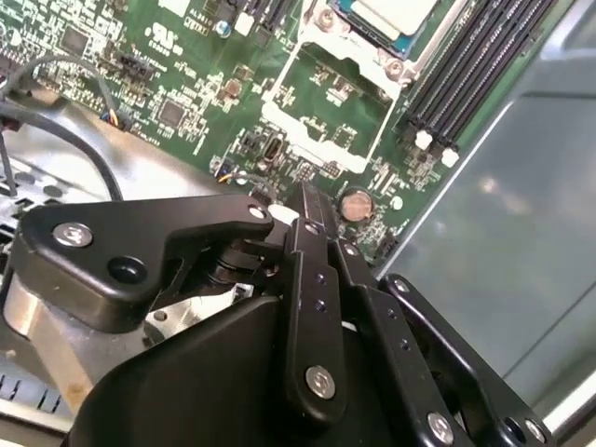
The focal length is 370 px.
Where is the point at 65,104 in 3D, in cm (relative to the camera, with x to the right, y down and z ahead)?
(-13.5, -6.9, 21.3)

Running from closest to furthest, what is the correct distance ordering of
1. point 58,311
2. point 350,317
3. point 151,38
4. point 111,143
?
point 58,311
point 350,317
point 151,38
point 111,143

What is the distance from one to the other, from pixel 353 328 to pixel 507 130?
0.560ft

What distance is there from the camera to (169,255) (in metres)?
0.083

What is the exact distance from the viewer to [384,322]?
0.090 meters

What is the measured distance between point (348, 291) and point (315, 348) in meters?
0.037

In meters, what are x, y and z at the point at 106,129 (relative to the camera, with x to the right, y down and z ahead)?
(-0.114, -0.056, 0.219)

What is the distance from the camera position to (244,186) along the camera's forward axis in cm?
22.6

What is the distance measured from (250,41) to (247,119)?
0.041 meters

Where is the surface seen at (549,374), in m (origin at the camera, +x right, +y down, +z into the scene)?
(0.085, 0.051, 0.123)

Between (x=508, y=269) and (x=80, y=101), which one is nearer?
(x=508, y=269)

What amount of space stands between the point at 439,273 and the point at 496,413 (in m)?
0.123

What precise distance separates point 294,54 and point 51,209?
0.166m

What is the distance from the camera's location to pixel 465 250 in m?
0.192

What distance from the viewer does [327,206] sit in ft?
0.501

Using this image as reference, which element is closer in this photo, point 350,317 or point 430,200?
point 350,317

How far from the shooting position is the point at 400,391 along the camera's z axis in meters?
0.072

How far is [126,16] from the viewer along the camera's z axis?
18.9 centimetres

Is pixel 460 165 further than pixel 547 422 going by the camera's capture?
Yes

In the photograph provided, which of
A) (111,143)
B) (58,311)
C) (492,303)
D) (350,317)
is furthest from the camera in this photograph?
(111,143)

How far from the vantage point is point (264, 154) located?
0.209 metres

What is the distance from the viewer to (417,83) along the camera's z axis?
212mm
